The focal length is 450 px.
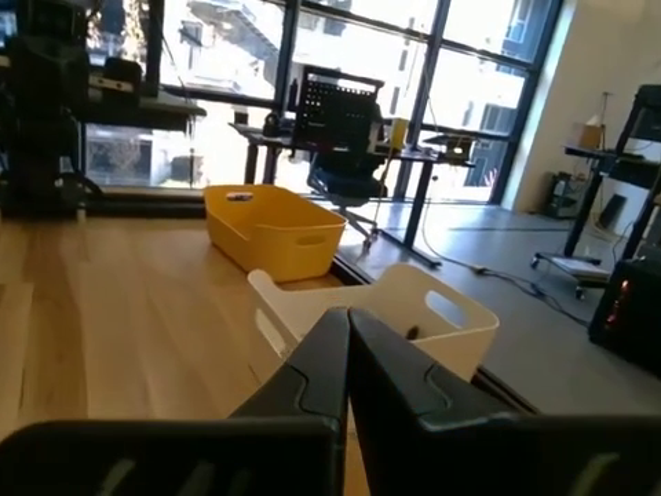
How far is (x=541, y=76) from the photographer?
16.224ft

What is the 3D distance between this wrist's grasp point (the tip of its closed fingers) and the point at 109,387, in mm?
300

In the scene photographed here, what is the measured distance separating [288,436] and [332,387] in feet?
0.107

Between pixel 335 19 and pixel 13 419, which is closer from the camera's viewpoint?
pixel 13 419

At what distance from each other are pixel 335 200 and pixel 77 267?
9.554 ft

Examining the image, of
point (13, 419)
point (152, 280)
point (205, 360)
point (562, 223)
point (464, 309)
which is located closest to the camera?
point (13, 419)

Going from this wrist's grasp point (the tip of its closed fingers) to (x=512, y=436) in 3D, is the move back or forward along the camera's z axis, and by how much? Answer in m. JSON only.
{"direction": "back", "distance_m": 0.073}

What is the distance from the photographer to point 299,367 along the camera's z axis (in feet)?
0.238

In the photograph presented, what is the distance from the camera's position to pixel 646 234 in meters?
3.047

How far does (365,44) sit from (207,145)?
1707 millimetres

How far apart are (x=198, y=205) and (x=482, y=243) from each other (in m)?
3.723

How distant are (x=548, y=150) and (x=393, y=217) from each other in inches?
92.68

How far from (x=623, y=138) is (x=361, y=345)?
3.827m

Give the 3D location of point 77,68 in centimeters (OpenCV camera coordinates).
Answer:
(-26.5, -18.8, 45.1)

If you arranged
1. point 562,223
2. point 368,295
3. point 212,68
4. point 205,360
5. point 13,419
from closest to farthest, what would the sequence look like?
point 13,419
point 205,360
point 368,295
point 212,68
point 562,223

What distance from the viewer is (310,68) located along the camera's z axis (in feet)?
7.765

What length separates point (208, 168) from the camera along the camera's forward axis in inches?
144.16

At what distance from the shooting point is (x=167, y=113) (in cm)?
106.7

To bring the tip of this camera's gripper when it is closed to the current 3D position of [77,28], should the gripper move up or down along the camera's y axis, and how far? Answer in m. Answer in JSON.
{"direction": "up", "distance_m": 0.270}

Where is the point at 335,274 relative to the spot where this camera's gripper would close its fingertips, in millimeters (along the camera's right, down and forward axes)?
(1, 19, 512)

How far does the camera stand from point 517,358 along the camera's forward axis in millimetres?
2269

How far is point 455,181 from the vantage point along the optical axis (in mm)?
5143

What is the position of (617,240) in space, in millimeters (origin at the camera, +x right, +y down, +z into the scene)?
(2527, -66, 4038)

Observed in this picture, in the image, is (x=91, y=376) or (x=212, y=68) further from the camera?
(x=212, y=68)

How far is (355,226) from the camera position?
3.717 m

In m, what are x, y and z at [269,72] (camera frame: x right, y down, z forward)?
(-0.516, -1.464, 3.692)

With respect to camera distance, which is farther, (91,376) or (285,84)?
(285,84)
